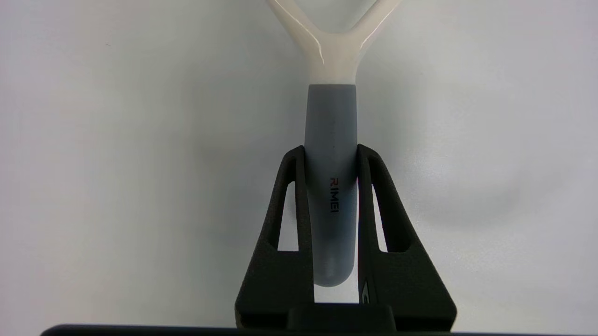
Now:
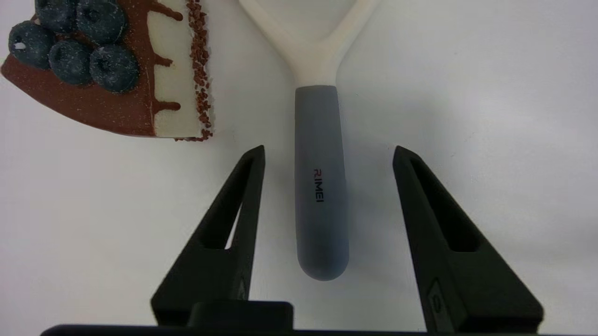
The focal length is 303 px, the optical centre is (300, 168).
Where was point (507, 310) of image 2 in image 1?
on the gripper
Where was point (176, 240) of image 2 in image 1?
out of view
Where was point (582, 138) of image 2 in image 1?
[73, 75]
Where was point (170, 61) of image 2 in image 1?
out of view
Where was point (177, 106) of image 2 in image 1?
out of view
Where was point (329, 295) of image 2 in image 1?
out of view
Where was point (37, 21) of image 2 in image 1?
out of view
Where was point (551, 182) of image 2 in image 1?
[67, 114]
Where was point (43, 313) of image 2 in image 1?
out of view
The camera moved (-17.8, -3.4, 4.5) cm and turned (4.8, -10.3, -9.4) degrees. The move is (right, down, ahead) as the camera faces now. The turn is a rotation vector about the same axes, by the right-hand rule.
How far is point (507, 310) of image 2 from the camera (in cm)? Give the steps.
Match in image 1: it moves with the camera, so can't triangulate
Estimated depth: about 7.0 cm
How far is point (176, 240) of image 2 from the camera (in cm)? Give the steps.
Match in image 1: out of view, so can't triangulate
Estimated depth: about 16.0 cm
